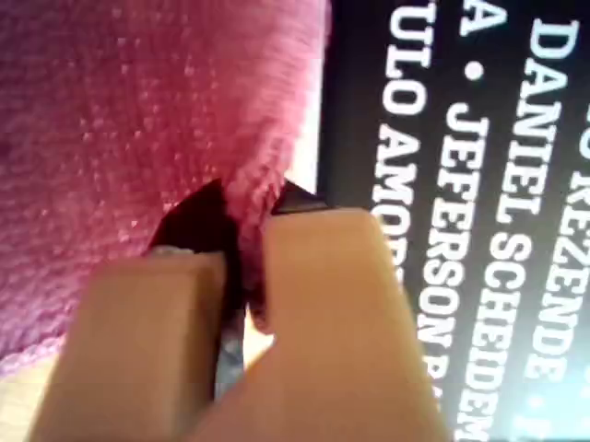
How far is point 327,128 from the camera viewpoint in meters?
0.35
